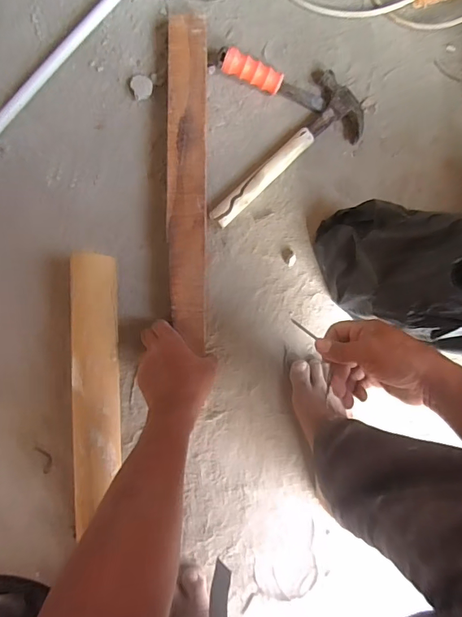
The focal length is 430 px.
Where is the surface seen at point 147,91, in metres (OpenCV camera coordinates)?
(-0.120, -0.312, 0.602)

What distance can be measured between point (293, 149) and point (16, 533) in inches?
26.35

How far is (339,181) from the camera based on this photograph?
25.67 inches

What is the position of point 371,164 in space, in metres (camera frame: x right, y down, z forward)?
(0.215, -0.221, 0.653)

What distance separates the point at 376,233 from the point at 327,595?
524 mm

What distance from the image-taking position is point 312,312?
2.108 ft

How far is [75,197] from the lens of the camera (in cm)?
60.3

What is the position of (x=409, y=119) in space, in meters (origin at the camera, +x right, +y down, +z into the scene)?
(0.275, -0.292, 0.656)

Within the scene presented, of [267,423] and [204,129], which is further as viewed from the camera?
[267,423]

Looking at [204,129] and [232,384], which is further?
[232,384]

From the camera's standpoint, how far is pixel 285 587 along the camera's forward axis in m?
0.643

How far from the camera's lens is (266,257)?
636mm

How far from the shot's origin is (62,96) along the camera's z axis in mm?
598

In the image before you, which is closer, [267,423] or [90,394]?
[90,394]

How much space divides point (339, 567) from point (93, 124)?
738 mm

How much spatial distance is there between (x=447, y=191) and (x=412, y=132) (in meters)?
0.109

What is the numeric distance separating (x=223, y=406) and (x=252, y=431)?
5.8 cm

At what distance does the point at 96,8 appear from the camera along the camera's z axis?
593 millimetres

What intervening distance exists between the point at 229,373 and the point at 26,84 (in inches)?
19.85

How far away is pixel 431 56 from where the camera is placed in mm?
645

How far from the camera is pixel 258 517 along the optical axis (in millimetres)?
642
